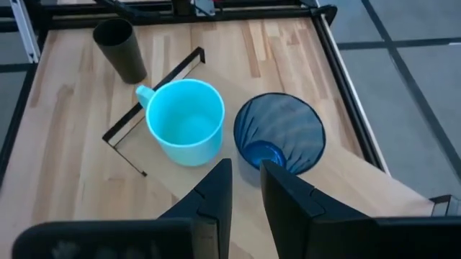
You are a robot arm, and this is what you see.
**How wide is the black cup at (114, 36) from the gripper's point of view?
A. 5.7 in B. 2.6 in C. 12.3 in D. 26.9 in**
B.

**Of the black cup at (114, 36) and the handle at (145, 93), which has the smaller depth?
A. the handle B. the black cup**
A.

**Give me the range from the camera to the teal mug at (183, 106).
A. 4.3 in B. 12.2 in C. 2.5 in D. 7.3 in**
B.

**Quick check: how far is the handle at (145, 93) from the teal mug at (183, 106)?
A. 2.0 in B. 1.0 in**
A.

